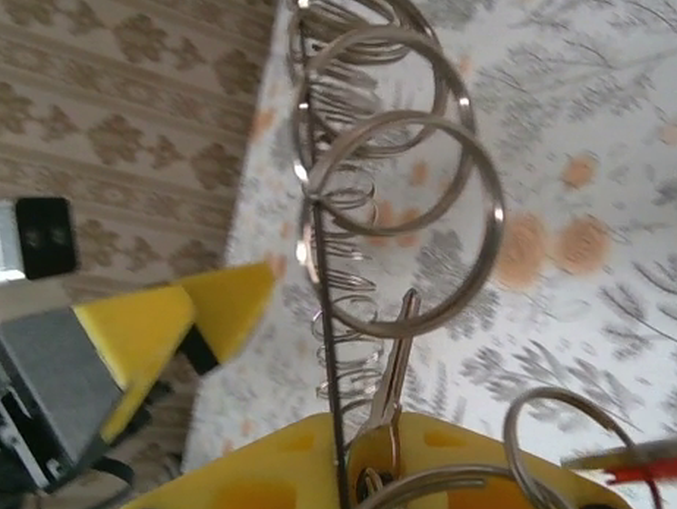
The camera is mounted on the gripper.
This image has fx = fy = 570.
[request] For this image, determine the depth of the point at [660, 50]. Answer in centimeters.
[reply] about 25.0cm
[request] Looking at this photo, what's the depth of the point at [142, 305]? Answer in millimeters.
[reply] about 220mm
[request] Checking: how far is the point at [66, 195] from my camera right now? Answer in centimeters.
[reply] about 73.8cm
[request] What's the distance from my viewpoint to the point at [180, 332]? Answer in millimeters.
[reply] about 223mm
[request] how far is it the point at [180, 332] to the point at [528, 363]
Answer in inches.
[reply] about 6.7in
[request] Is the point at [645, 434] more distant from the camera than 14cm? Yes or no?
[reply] yes
